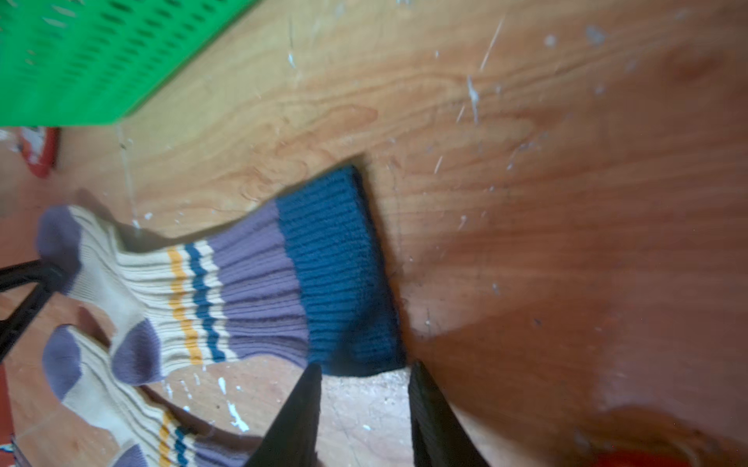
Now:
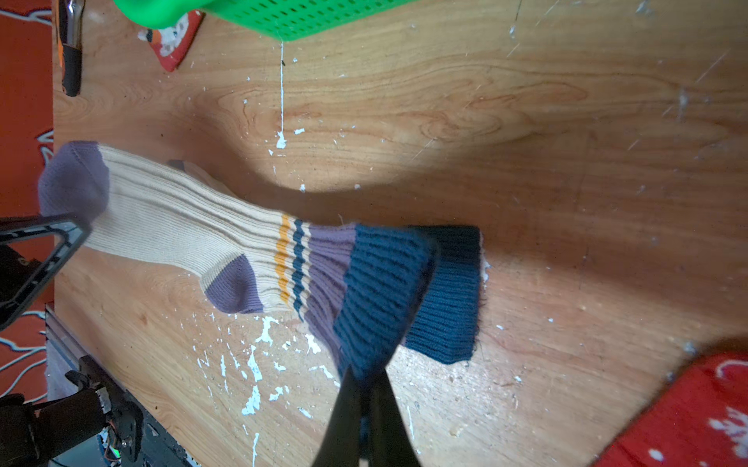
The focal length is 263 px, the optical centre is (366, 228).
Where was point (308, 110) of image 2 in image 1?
[150, 191]
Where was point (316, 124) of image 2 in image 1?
[159, 205]
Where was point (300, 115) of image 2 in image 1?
[145, 198]
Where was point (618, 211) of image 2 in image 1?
[446, 255]
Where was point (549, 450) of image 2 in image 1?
out of view
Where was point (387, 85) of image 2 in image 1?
[203, 148]
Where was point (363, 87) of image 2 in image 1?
[186, 155]
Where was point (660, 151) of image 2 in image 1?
[469, 167]
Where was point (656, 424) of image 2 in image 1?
out of view
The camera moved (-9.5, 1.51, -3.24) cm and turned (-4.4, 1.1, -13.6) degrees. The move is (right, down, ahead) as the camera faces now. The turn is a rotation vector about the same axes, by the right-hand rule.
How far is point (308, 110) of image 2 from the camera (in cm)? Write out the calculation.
Same point in image 1: (150, 191)
Lens distortion: small, but non-square pixels can throw off triangulation
Estimated depth ≈ 20.7 cm
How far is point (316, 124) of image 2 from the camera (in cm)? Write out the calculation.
Same point in image 1: (159, 205)
Lens distortion: small
Without the rotation = (159, 205) rotated by (4.4, -1.1, 13.6) degrees = (161, 134)
Disparity in x = 161 - 316 = -155 px
Pixels from centre = 161 - 366 = -205 px
Depth = (focal length · move right - pixels from centre · move ahead) / disparity = (263 · (-9.5) - (-205) · (-3.24)) / (-155) = (-2498.5 - 664.2) / (-155) = -3162.7 / (-155) = 20.4 cm
